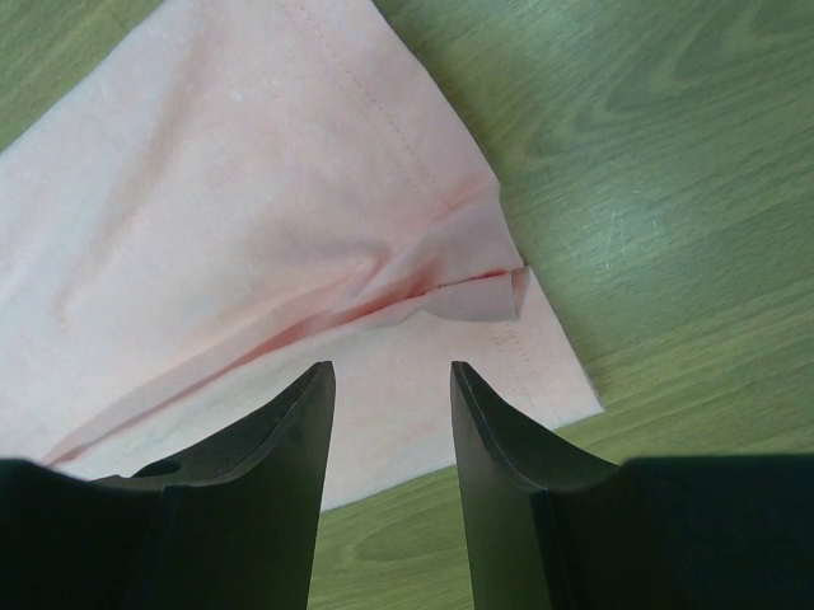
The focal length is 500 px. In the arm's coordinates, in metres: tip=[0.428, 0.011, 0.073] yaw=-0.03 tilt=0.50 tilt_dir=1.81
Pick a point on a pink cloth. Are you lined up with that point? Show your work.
Pink cloth: at (258, 200)
Spot straight below the gripper: (413, 305)
Offset right in the picture ≈ -0.059 m
Offset up in the picture ≈ 0.041 m
Picture right, in the arm's axes = (cos(yaw), sin(yaw)) = (cos(-0.03), sin(-0.03)) = (1.000, -0.030)
Picture up, in the arm's axes = (-sin(yaw), cos(yaw)) = (0.030, 1.000)
Move = offset right * picture right + offset up * picture up = -0.059 * (1.000, -0.030) + 0.041 * (0.030, 1.000) = (-0.058, 0.043) m
New position = tip + move = (0.428, 0.011) + (-0.058, 0.043) = (0.370, 0.054) m
Distance to move = sqrt((-0.058)^2 + 0.043^2) = 0.072 m
Lined up (within 0.02 m)? 0.072 >= 0.02, so no
